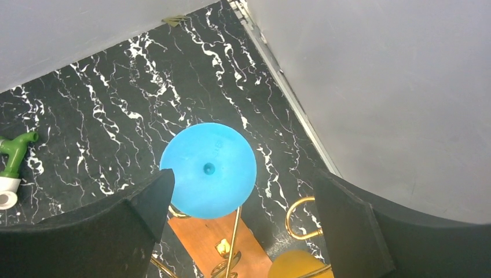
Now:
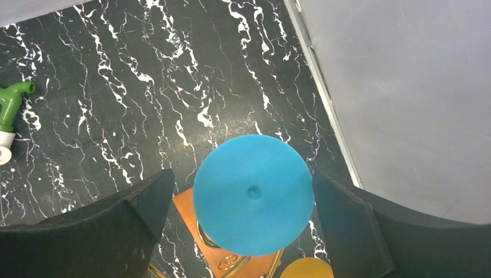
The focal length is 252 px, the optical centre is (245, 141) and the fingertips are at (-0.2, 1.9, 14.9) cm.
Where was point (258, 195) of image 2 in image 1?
[213, 171]
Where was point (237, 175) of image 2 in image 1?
[194, 156]
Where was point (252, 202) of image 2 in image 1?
[208, 176]
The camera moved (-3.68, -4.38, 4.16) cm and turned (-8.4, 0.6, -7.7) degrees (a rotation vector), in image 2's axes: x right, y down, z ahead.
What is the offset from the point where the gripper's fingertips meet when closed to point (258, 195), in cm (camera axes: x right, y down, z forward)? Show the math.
In image 1: (213, 171)
Lens distortion: small
Without the rotation = (213, 171) rotated by (8.4, -0.6, 7.7) degrees = (209, 129)
Parallax in y = 129 − 195 = -66 px
Pixels from centre = 129 − 141 = -12 px
Depth = (focal length × move down − pixels from centre × move ahead) ÷ parallax = (252 × (-4.38) − (-12) × 4.16) ÷ (-66) = (-1103.76 − (-49.92)) ÷ (-66) = -1053.84 ÷ (-66) = 16.0 cm
Right of the camera = (x − centre x) × depth ÷ focal length = (258 − 245) × 16.0 ÷ 252 = 0.8 cm
Down from the camera = (y − centre y) × depth ÷ focal length = (195 − 141) × 16.0 ÷ 252 = 3.4 cm
Offset = (right, down, depth) − fingertips = (0.8, 3.4, 16.0) − (-0.2, 1.9, 14.9) = (1.0, 1.5, 1.1) cm
Would the fingertips close on that exact spot? maybe
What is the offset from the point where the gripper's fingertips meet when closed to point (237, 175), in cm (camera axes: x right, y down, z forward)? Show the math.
In image 1: (194, 156)
Lens distortion: small
Without the rotation = (194, 156) rotated by (8.4, -0.6, 7.7) degrees = (192, 112)
Parallax in y = 112 − 175 = -63 px
Pixels from centre = 112 − 141 = -29 px
Depth = (focal length × move down − pixels from centre × move ahead) ÷ parallax = (252 × (-4.38) − (-29) × 4.16) ÷ (-63) = (-1103.76 − (-120.64)) ÷ (-63) = -983.12 ÷ (-63) = 15.6 cm
Right of the camera = (x − centre x) × depth ÷ focal length = (237 − 245) × 15.6 ÷ 252 = -0.5 cm
Down from the camera = (y − centre y) × depth ÷ focal length = (175 − 141) × 15.6 ÷ 252 = 2.1 cm
Offset = (right, down, depth) − fingertips = (-0.5, 2.1, 15.6) − (-0.2, 1.9, 14.9) = (-0.3, 0.2, 0.7) cm
Would the fingertips close on that exact spot? yes
